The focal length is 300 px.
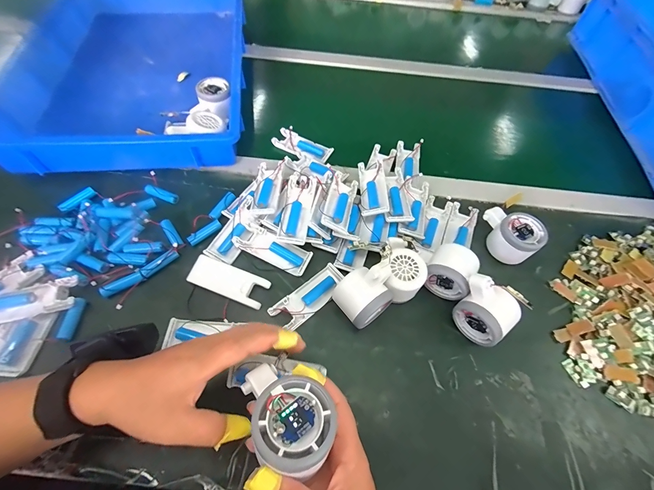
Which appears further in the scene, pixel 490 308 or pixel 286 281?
pixel 286 281

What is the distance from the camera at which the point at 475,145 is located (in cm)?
83.0

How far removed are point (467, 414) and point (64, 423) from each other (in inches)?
14.78

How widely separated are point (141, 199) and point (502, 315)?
51.6cm

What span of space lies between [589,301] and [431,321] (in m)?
0.218

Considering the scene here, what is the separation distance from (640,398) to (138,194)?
2.295 feet

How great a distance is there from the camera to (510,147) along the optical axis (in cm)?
79.7

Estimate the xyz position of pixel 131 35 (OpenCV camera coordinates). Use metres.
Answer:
(-0.418, -0.447, 0.644)

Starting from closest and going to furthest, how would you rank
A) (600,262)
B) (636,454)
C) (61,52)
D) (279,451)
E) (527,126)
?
(279,451) → (636,454) → (600,262) → (61,52) → (527,126)

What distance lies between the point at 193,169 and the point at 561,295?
0.578m

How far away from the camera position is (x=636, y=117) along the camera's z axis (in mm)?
561

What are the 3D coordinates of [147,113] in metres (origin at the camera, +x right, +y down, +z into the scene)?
(-0.324, -0.237, 0.543)

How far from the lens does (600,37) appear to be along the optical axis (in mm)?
646

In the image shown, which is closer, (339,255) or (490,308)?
(490,308)

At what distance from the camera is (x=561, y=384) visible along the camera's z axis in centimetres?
35.7

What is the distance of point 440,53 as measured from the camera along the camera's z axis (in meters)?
0.962

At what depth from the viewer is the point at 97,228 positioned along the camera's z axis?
41.7 centimetres

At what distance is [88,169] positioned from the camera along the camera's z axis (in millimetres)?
469

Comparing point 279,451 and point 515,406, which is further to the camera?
point 515,406

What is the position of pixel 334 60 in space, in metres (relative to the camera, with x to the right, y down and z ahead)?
(0.017, -0.412, 0.673)

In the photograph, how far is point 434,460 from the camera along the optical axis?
31.8cm

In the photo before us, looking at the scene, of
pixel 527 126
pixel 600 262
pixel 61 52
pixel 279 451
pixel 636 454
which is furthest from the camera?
pixel 527 126

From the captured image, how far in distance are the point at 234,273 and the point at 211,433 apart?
0.662ft
